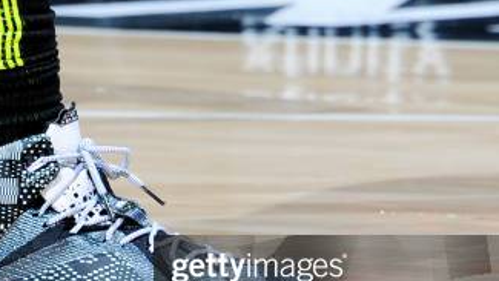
Q: For the log: distance between the basketball shoe @ (69, 258) and the shoe tongue @ (66, 174)?
A: 0.07 meters
Q: Guess how far the basketball shoe @ (69, 258) is from the lens.
A: 2.51 meters
